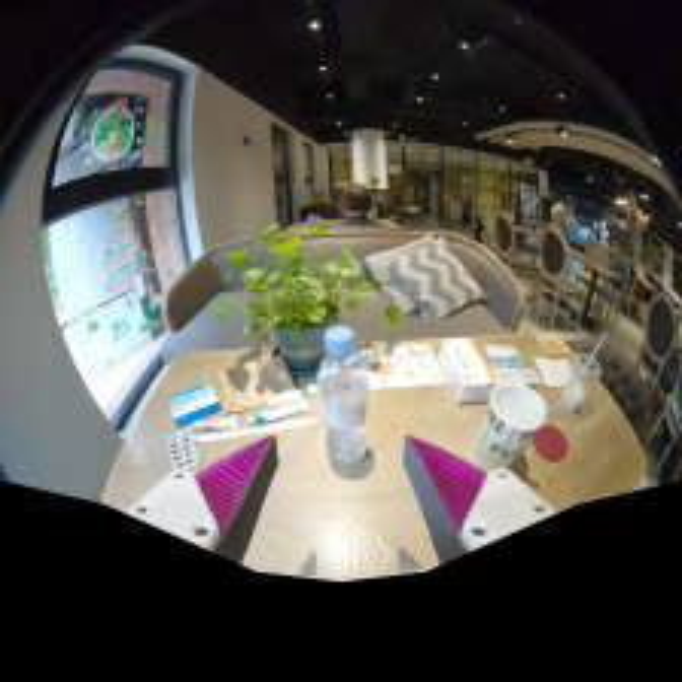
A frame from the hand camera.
Where in the image do you see the patterned cushion, and how far from the camera (in inches)? Answer: (430,275), 48.2 inches
How far from the camera would you say the point at (537,485) is? Answer: About 11.1 inches.
Pick the nearer of the leafy potted plant and the point at (363,175). Answer: The leafy potted plant.
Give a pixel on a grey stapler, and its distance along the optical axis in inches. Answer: Not in the image.
